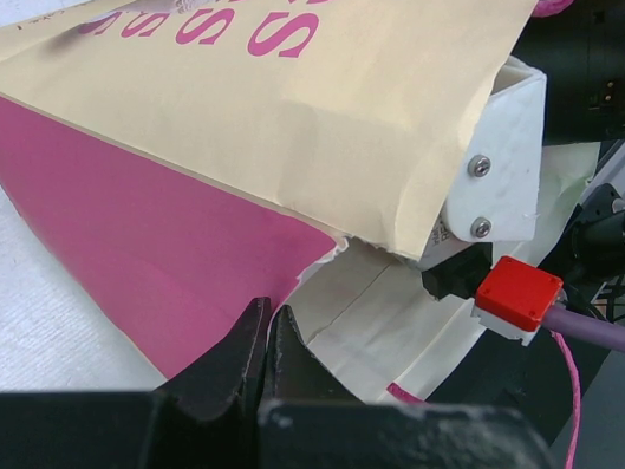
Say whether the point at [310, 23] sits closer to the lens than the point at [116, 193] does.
yes
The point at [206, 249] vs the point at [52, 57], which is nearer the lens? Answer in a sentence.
The point at [206, 249] is closer.
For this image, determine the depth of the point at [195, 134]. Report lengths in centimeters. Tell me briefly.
About 13.2 cm.
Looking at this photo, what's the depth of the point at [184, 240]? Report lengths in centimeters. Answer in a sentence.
I'd estimate 15.0 cm.
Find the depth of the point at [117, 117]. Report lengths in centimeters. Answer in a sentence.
That's 14.8 cm.
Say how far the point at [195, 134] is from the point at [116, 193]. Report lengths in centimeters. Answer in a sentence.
That's roughly 4.8 cm.
